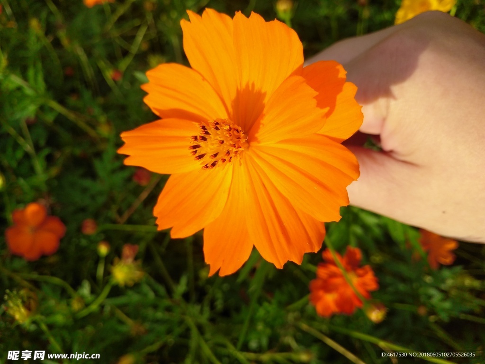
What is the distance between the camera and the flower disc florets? I'd say 9.0 cm.
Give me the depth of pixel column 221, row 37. I'd estimate 9.0 cm.
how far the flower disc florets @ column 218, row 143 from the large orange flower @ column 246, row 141 My estimate is 0.8 cm.
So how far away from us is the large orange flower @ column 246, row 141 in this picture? I'd say 9.5 cm.
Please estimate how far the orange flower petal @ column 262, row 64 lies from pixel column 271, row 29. approx 0.7 cm
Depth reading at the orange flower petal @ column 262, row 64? It's about 8.9 cm away.
